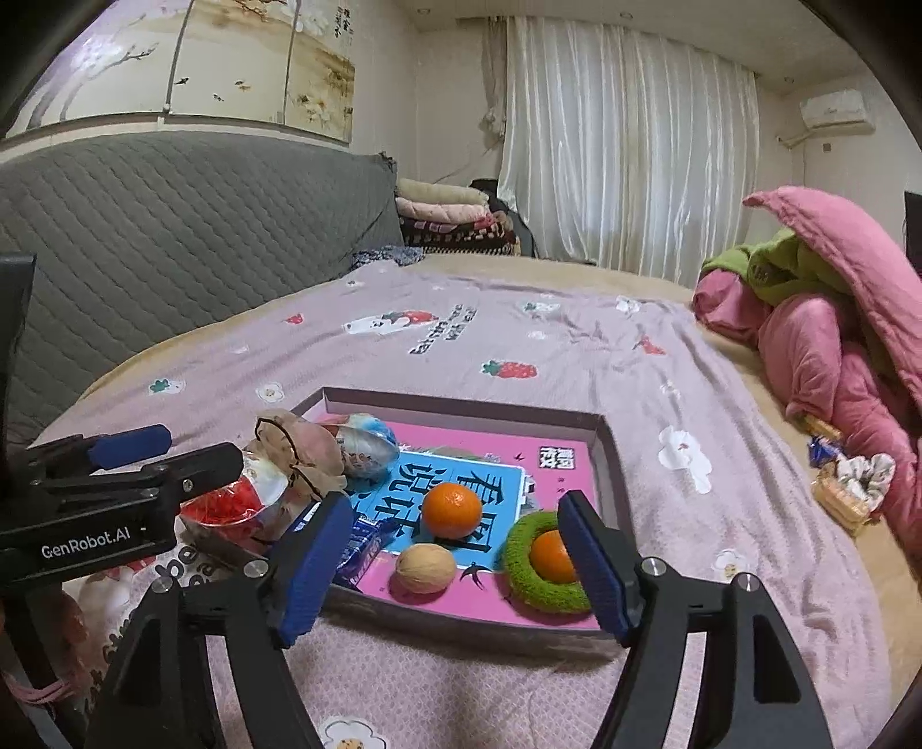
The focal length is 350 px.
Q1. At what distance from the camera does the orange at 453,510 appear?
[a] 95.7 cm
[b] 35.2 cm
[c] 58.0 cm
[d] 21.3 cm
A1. d

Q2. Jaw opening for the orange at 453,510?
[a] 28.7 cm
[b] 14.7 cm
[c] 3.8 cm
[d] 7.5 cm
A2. c

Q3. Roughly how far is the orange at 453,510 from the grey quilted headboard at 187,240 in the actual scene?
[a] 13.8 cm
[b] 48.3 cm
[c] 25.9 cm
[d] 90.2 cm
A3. d

